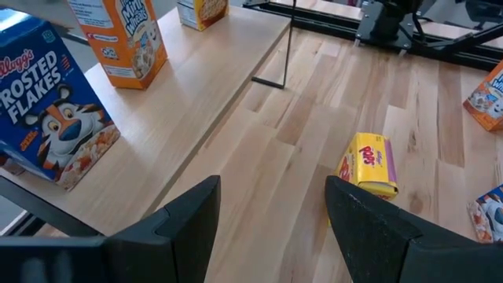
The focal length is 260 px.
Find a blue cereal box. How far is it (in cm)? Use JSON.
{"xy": [58, 132], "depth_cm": 19.7}
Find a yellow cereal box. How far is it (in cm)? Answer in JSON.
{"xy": [200, 12], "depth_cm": 36.8}
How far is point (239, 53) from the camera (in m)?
0.354
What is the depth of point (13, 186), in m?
0.192
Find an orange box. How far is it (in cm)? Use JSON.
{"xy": [482, 104], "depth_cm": 46.0}
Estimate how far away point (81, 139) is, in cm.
21.8
